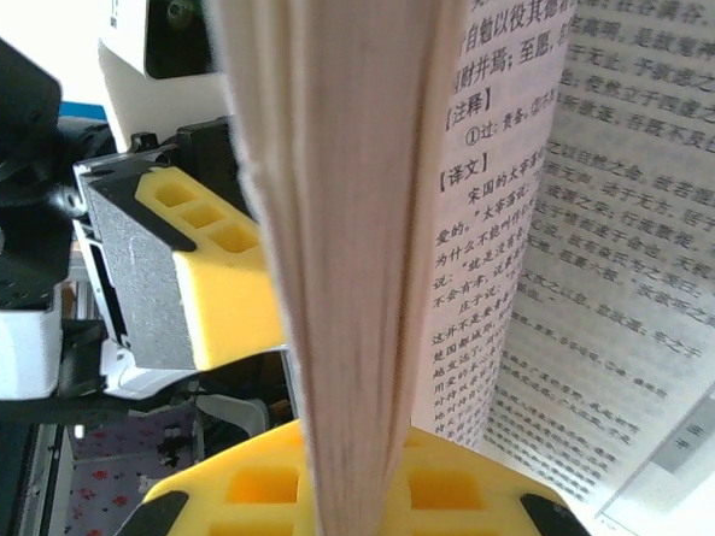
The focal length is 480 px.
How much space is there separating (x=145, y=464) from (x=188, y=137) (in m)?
5.64

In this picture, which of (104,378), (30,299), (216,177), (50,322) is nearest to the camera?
(216,177)

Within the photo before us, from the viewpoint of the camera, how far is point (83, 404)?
42.4cm

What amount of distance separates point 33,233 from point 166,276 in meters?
0.17

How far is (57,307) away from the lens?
306 millimetres

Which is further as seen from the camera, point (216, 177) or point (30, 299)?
point (30, 299)

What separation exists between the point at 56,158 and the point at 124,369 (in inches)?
10.70

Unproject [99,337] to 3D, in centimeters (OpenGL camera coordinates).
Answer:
(-24.7, -6.7, -44.6)

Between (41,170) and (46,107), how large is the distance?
2.8cm

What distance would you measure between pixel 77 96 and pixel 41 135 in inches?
14.00

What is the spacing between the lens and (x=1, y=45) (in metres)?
0.18

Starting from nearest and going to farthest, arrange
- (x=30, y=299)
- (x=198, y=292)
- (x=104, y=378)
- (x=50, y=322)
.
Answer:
(x=198, y=292)
(x=30, y=299)
(x=50, y=322)
(x=104, y=378)

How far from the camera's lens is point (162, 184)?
0.13 meters

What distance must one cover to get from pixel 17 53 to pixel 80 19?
1.119 feet

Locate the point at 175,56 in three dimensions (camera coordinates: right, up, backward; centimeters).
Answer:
(-6.0, 7.0, -15.5)

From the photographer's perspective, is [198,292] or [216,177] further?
[216,177]

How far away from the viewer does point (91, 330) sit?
17.66 inches

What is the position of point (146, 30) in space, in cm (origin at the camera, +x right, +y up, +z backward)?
(-6.4, 7.2, -14.2)

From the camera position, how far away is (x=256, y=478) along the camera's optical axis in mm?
71

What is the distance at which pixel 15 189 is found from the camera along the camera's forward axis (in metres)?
0.21

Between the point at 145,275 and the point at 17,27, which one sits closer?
the point at 145,275

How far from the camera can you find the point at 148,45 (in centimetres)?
14.5

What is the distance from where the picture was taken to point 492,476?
0.223ft
